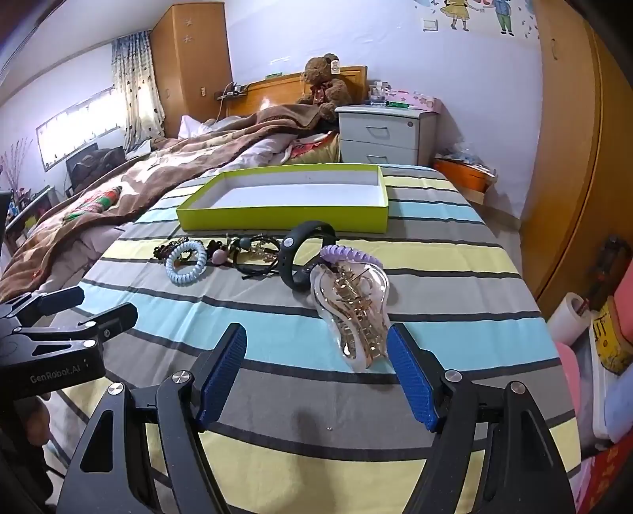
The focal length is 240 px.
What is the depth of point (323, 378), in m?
0.145
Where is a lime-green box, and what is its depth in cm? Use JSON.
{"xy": [343, 195], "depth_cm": 34.1}
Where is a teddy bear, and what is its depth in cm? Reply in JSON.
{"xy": [328, 91], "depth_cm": 102.5}
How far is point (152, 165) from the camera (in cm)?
91.2
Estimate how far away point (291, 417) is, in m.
0.125
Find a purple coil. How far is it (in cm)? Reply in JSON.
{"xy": [332, 254], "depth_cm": 17.9}
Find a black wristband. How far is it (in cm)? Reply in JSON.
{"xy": [297, 280], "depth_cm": 20.5}
